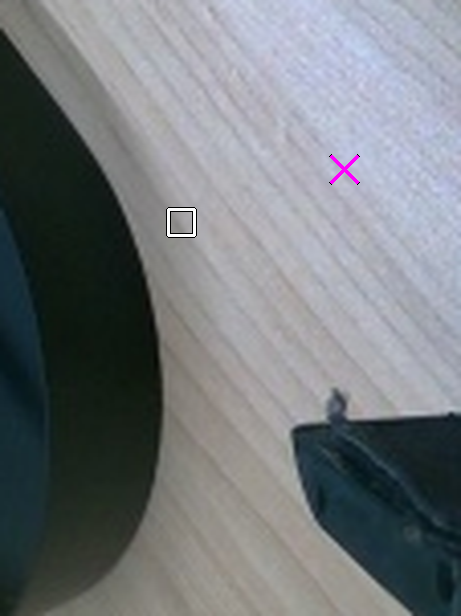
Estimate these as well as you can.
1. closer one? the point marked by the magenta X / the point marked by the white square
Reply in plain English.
That would be the point marked by the magenta X.
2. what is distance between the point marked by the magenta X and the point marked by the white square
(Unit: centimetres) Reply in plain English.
It comes to 4.5 cm.
